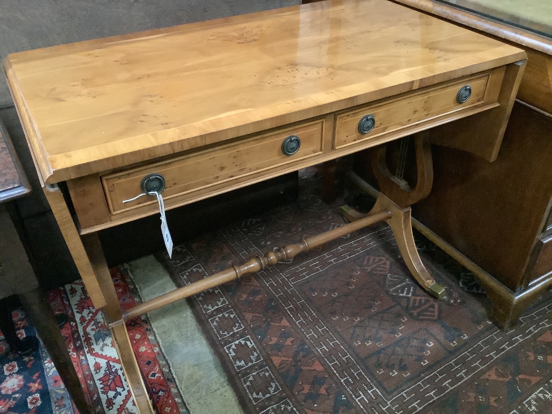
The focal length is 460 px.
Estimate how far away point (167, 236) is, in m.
0.970
